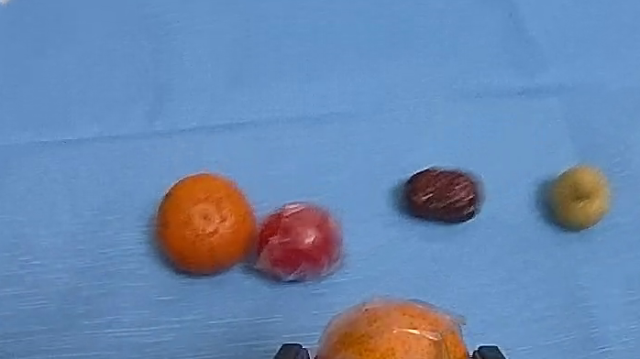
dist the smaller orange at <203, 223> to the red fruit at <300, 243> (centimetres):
3.7
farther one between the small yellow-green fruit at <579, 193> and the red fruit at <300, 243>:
small yellow-green fruit
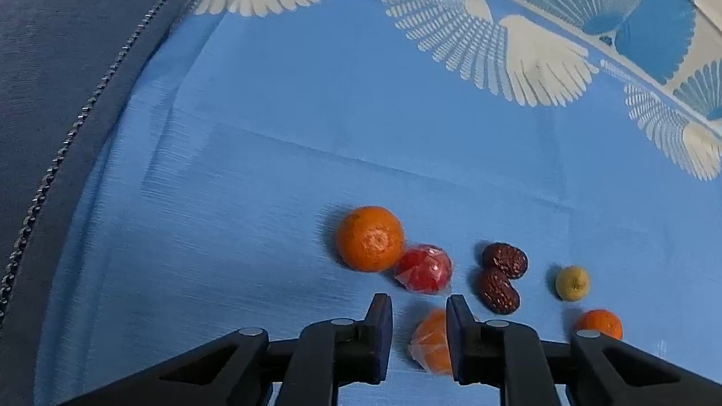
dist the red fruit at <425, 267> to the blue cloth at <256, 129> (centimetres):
14.1
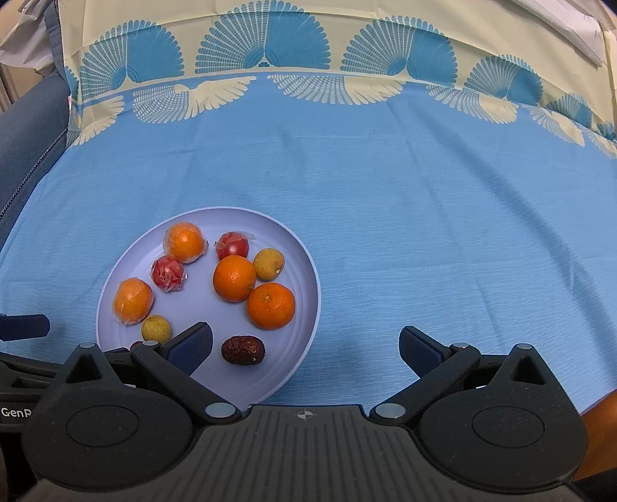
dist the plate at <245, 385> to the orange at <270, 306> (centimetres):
6.3
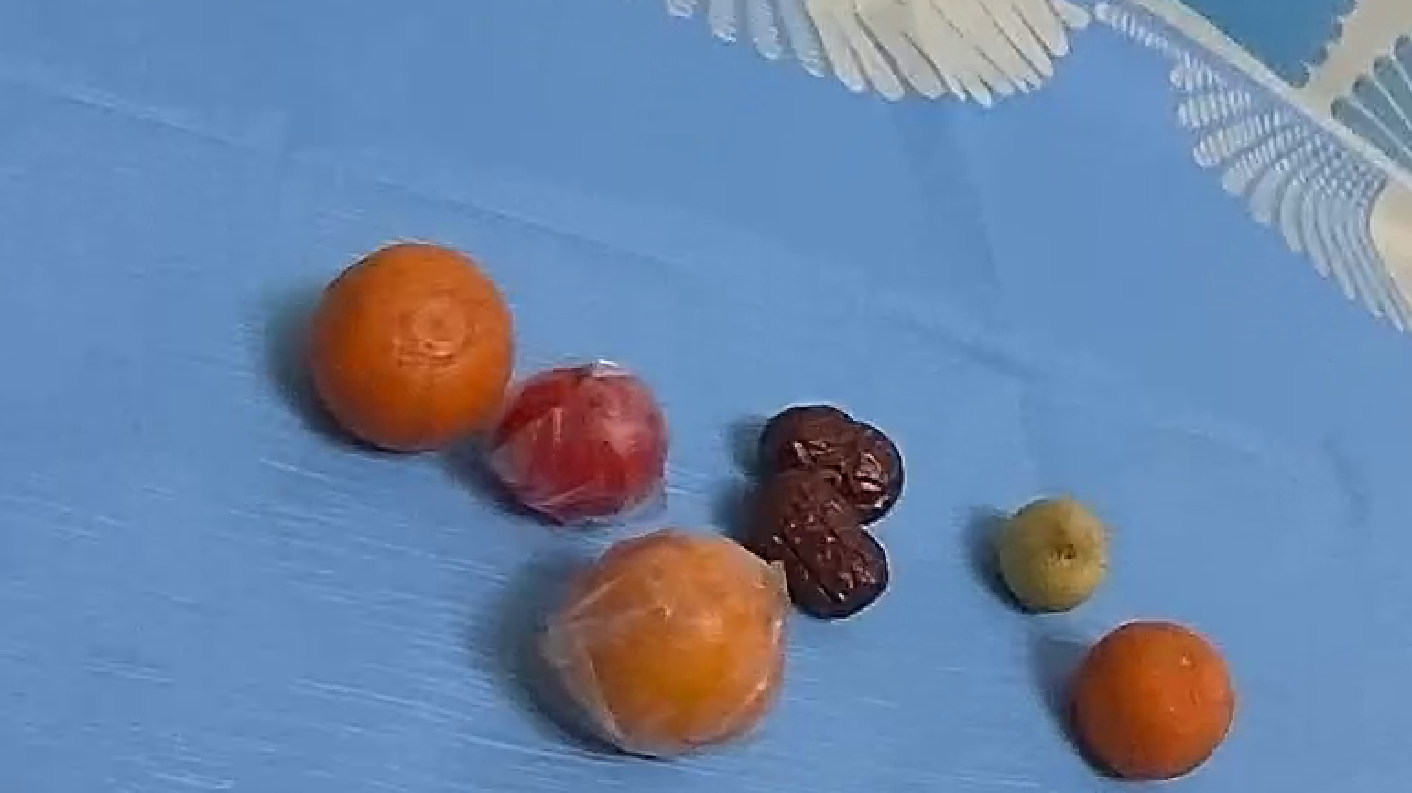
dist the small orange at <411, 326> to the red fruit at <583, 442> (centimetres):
3.7
